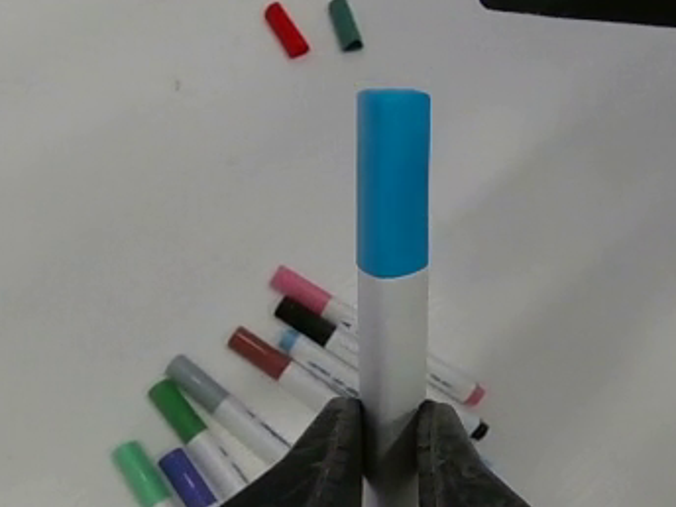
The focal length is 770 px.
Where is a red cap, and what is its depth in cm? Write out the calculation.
Position in the image: (244, 342)
Opposite edges: (232, 334), (284, 370)
Size in pixels = √((284 - 232)² + (370 - 334)²) = 63 px
Real size ≈ 3.0 cm
Distance from the camera = focal length × real size / size in pixels = 770 × 3.0 / 63 = 36.7 cm
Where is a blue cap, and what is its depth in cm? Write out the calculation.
Position in the image: (392, 116)
Opposite edges: (394, 91), (394, 276)
Size in pixels = 276 - 91 = 185 px
Real size ≈ 3.0 cm
Distance from the camera = focal length × real size / size in pixels = 770 × 3.0 / 185 = 12.5 cm
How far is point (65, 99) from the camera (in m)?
0.378
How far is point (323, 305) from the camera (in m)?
0.384
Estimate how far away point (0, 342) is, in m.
0.340
